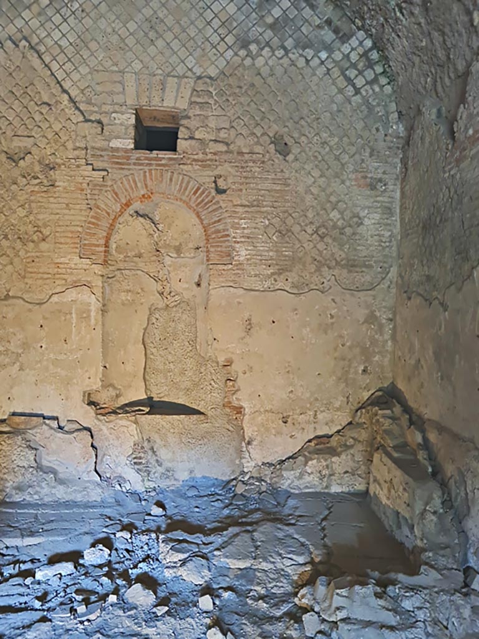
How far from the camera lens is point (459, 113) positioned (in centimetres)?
282

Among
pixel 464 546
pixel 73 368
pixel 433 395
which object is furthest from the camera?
pixel 73 368

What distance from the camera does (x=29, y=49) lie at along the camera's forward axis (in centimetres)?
357

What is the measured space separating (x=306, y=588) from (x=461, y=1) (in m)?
3.74

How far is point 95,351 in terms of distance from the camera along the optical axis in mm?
3719

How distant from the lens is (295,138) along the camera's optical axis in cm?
376

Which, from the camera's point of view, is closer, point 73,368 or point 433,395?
point 433,395

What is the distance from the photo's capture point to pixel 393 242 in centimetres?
383

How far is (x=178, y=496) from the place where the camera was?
12.1 ft

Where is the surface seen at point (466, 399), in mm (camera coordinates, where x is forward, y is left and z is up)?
(2691, -1462, -513)

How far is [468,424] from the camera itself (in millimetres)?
2656

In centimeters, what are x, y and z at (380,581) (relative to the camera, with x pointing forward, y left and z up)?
(251, -85, -158)

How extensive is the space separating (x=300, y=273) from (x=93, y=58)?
2.60m

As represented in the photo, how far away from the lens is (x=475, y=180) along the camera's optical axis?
2650 millimetres

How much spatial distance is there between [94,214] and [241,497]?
2.80 metres

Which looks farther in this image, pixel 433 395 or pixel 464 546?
pixel 433 395

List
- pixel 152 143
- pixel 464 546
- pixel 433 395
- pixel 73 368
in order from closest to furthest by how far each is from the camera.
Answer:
pixel 464 546 → pixel 433 395 → pixel 73 368 → pixel 152 143

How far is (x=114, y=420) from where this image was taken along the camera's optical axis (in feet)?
12.1

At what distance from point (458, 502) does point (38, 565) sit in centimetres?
284

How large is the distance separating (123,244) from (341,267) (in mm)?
2008

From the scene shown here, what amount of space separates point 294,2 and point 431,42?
140 cm

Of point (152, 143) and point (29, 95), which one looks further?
point (152, 143)

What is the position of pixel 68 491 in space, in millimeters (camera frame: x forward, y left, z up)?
(3654, 1499, -1504)
